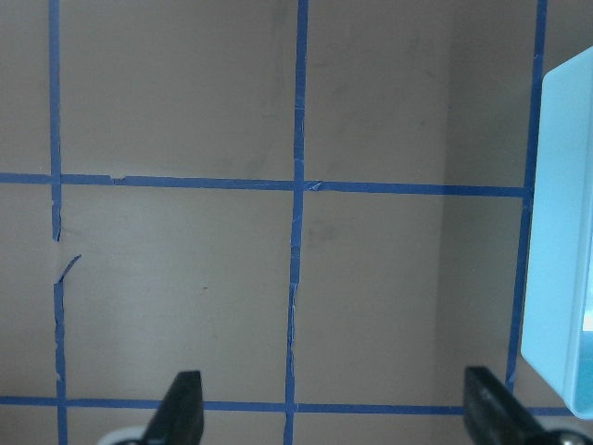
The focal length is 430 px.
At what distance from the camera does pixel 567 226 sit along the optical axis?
1.251 ft

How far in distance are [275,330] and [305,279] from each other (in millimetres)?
64

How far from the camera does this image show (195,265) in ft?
1.472

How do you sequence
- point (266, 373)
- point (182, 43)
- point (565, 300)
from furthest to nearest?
point (266, 373) > point (182, 43) > point (565, 300)

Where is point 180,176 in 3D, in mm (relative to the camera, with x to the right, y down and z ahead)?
(-120, -47, 437)

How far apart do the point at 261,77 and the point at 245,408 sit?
13.71 inches

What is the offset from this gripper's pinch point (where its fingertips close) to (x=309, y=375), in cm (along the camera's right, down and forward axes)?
(0.1, 10.7, 30.4)

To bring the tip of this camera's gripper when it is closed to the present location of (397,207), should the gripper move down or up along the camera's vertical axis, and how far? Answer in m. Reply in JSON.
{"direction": "up", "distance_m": 0.073}

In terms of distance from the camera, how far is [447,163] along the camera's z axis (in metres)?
0.439

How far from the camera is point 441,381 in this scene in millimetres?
467

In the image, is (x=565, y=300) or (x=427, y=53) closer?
(x=565, y=300)

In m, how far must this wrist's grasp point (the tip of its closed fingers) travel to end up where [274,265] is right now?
0.292

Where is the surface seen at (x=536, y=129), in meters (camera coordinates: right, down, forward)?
(0.241, -0.095, 0.436)

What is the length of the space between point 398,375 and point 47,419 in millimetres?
385

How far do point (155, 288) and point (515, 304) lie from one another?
381 millimetres

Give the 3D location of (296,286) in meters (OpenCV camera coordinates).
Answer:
(-0.003, 0.067, 0.453)

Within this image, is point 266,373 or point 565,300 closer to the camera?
point 565,300

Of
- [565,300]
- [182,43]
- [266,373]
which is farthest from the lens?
[266,373]

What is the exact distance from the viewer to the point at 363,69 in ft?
1.401

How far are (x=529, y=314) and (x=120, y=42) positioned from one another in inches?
19.50

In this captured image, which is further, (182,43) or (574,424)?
(574,424)

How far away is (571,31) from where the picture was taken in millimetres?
424

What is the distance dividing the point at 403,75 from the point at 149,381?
1.359 ft

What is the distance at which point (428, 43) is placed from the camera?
424 millimetres

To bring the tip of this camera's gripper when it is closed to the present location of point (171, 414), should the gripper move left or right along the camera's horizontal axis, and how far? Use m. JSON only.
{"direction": "left", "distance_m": 0.046}

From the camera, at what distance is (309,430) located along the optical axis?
0.472m

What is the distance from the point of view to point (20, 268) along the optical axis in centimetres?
44.7
